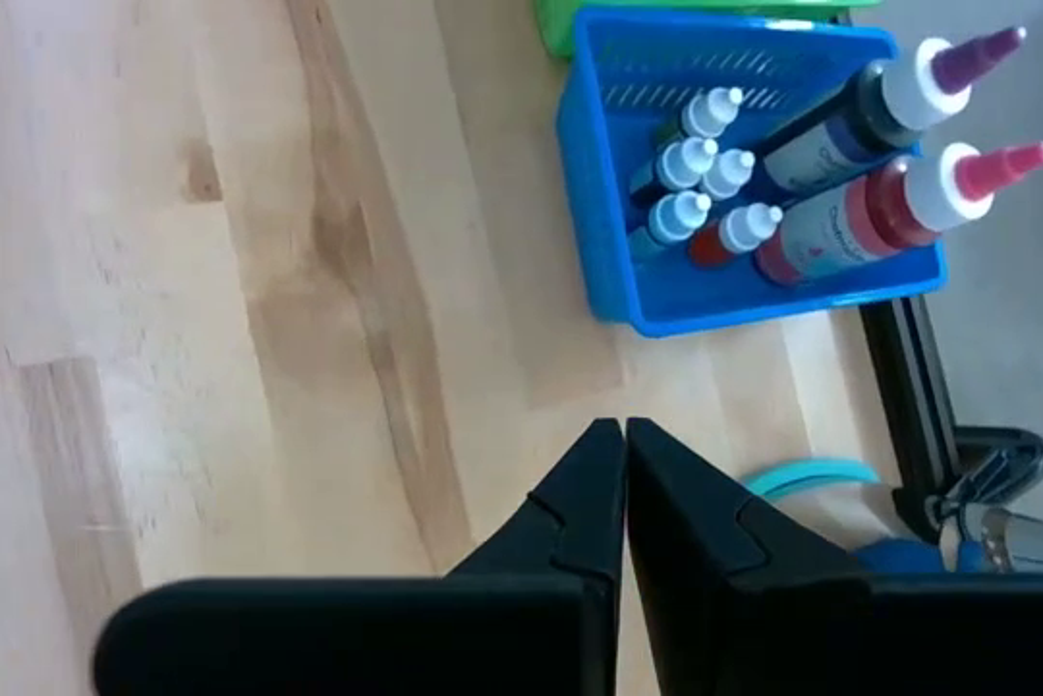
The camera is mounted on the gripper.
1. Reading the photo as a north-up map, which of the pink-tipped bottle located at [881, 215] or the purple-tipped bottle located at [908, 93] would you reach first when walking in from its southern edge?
The pink-tipped bottle
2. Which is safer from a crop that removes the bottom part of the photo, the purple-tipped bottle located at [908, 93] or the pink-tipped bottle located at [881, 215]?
The purple-tipped bottle
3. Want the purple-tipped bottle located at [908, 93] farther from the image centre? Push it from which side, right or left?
Left
